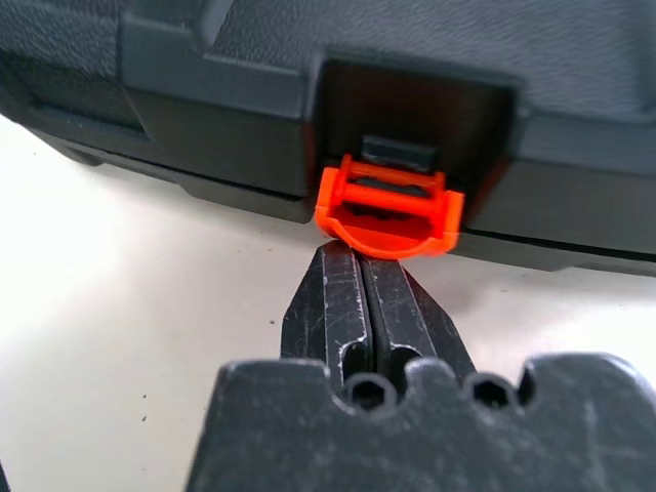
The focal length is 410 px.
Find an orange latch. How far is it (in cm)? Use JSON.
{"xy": [385, 224], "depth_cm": 8.5}
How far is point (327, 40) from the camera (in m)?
0.064
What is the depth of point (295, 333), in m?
0.066
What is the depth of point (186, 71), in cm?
6.6
